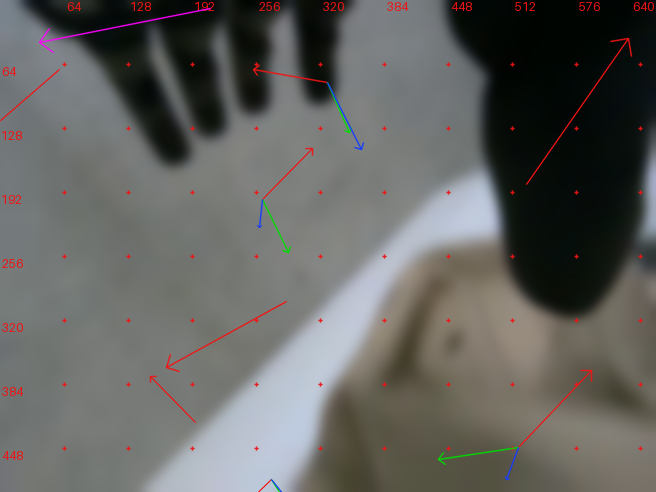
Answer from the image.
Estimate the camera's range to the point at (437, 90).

99.9 cm

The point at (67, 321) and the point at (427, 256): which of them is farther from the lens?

the point at (67, 321)

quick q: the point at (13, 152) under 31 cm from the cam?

no

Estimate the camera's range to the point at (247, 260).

69.6 cm

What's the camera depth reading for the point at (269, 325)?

69.9 cm

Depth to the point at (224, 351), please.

65.5 cm

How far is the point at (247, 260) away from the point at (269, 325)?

11.8 cm

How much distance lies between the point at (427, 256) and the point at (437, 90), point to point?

78.8 cm

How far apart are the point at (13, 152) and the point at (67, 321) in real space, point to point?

24.3 cm

